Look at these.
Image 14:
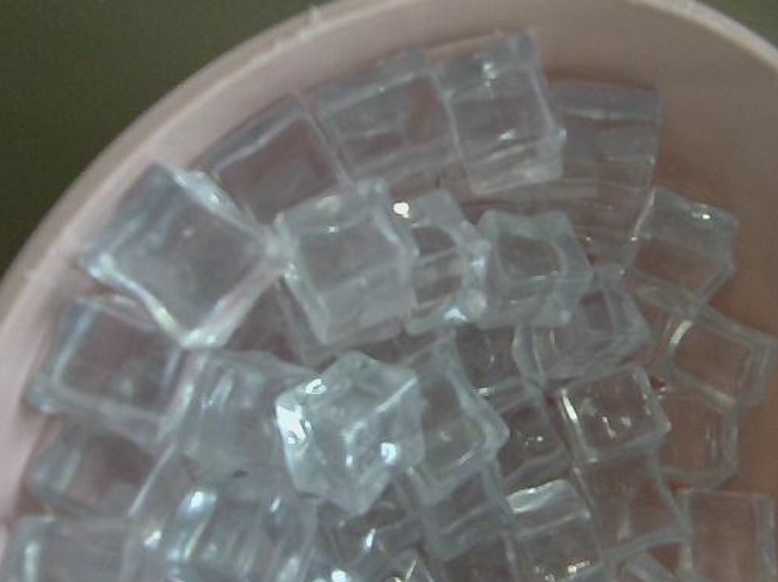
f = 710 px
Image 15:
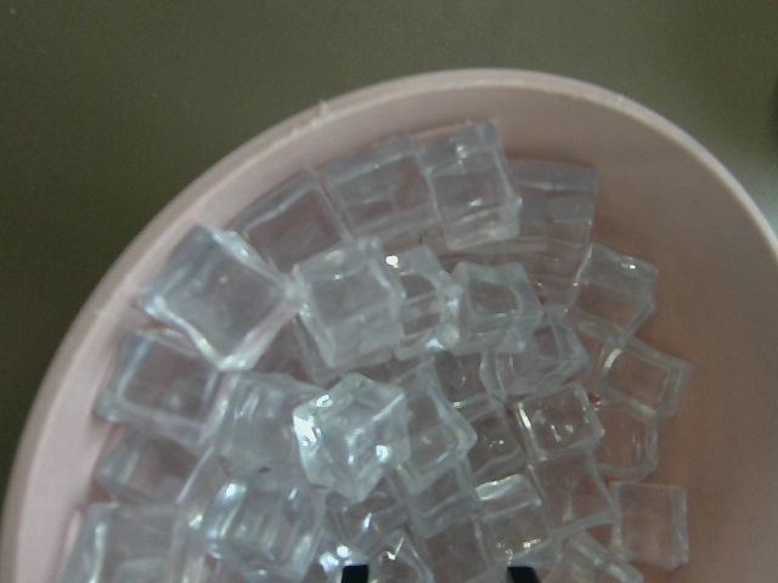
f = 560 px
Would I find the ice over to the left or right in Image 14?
Left
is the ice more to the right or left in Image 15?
Left
